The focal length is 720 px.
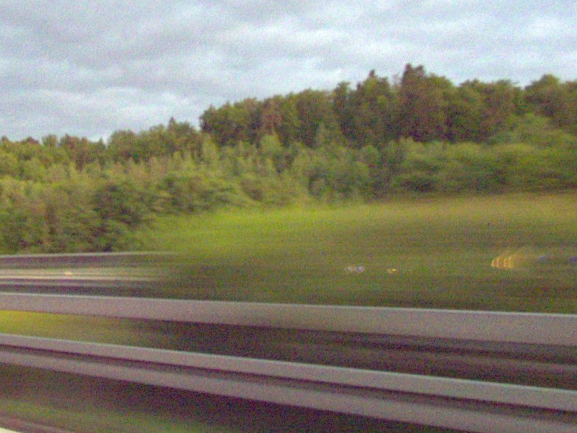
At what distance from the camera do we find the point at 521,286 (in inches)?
204

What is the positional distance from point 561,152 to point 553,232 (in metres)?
67.5

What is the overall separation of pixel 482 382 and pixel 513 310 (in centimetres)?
212

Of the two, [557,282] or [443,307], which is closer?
[557,282]

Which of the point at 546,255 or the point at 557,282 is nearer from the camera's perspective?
the point at 557,282

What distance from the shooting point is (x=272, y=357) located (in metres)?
6.80

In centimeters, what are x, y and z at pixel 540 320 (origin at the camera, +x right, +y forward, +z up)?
(148, 467, -62)

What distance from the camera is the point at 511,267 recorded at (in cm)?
547

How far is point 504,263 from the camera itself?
5.40 metres

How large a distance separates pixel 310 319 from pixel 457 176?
69.1 metres

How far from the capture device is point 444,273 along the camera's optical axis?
5.32 meters

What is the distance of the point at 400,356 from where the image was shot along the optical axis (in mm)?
7118

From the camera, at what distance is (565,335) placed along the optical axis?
15.1 ft

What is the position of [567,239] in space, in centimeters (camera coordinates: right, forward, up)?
(193, 555, -17)

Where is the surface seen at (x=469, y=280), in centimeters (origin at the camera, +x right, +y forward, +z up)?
(126, 544, -45)

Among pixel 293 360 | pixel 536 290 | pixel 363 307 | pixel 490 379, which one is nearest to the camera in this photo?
pixel 363 307

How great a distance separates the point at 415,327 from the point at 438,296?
315 millimetres

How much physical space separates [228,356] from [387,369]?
5.20 ft

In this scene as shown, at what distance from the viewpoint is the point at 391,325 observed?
5.16 metres

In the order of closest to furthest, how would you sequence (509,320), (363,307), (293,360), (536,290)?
(509,320) → (363,307) → (536,290) → (293,360)

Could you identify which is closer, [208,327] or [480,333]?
[480,333]

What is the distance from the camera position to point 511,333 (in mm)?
4722

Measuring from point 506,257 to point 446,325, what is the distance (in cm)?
90
